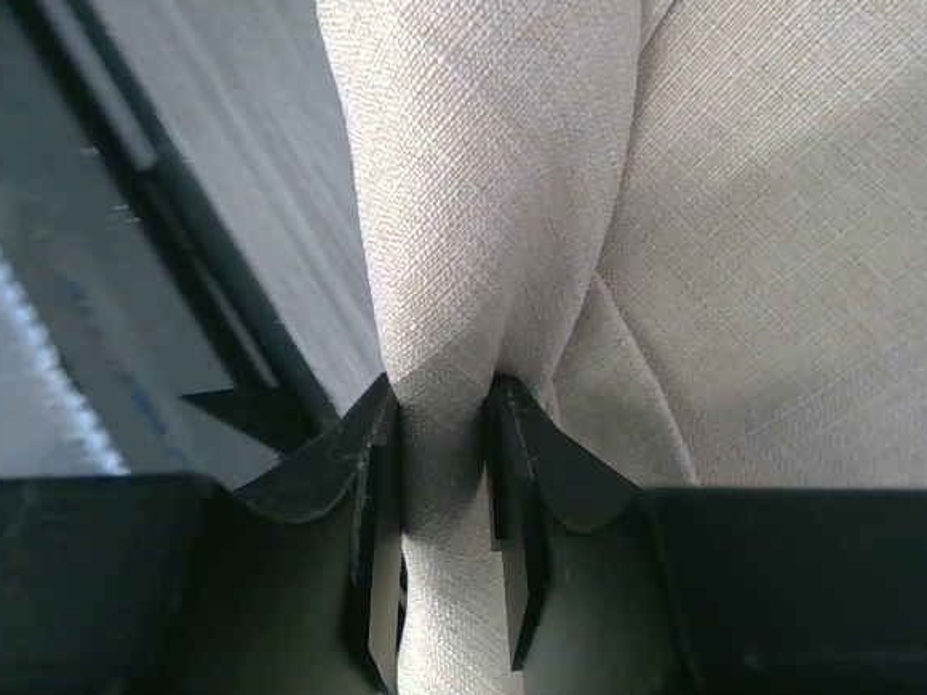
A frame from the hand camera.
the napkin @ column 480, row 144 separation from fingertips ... 6 cm
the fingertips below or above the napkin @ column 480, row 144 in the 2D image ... below
